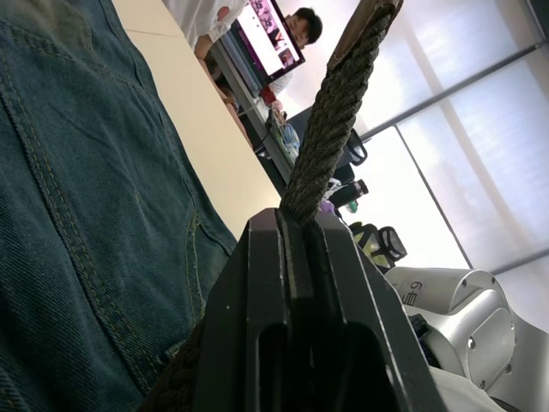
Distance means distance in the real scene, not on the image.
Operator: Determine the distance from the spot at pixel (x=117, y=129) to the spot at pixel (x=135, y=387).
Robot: 178mm.
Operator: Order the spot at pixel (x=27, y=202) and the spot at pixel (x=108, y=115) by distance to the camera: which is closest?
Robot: The spot at pixel (x=27, y=202).
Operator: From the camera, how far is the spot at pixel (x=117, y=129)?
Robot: 249mm.
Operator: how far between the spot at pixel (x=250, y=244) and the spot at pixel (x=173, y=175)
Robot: 248mm.
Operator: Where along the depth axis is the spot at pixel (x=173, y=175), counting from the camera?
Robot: 302mm.
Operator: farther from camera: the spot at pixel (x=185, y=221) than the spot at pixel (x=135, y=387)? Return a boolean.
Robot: True
